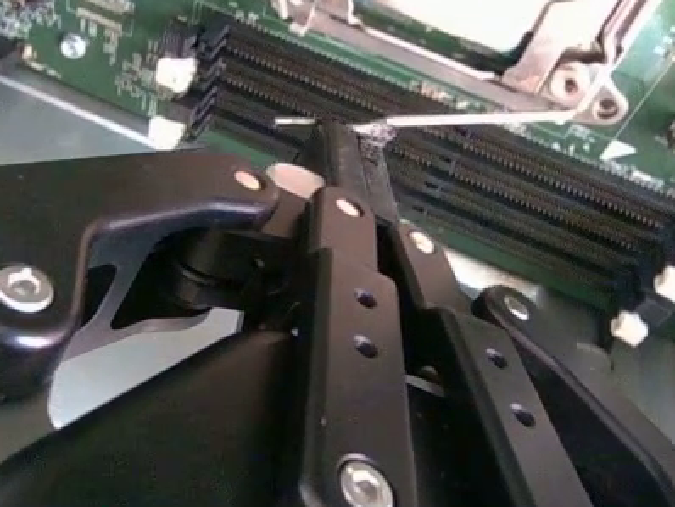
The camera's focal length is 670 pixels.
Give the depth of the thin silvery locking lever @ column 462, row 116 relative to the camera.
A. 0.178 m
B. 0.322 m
A
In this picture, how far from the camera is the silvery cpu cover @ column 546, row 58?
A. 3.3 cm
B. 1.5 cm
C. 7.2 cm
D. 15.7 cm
D
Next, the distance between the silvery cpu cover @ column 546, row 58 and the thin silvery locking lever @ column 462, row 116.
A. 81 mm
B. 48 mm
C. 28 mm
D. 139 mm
C
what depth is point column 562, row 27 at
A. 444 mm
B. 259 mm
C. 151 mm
C
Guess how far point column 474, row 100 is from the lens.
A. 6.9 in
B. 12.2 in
A
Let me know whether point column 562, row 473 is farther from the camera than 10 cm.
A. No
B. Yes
A
